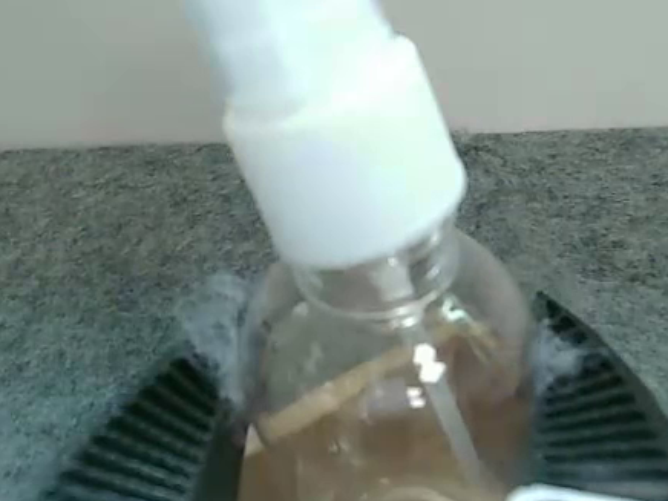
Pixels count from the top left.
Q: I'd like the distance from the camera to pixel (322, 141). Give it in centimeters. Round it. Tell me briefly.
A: About 6 centimeters from the camera.
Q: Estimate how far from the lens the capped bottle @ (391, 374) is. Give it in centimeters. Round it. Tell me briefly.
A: Estimated at 9 centimeters.
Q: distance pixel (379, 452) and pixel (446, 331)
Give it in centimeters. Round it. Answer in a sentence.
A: They're about 2 centimeters apart.
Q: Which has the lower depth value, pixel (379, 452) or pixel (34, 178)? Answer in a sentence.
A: Pixel (379, 452) sits closer.
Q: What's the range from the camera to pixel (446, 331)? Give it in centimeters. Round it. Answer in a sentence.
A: It's about 9 centimeters away.
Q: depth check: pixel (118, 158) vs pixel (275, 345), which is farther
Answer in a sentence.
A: Pixel (118, 158) is farther.
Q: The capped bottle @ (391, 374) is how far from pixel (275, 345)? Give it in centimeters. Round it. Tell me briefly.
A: roughly 2 centimeters
